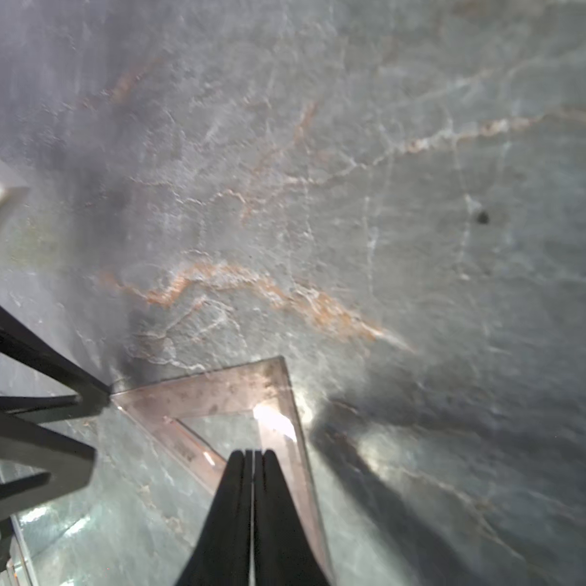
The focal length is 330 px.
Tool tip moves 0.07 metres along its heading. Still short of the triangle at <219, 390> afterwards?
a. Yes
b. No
b
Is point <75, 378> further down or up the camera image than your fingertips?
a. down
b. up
b
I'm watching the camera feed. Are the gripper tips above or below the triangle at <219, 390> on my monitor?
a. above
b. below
b
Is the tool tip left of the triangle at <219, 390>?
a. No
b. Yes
a
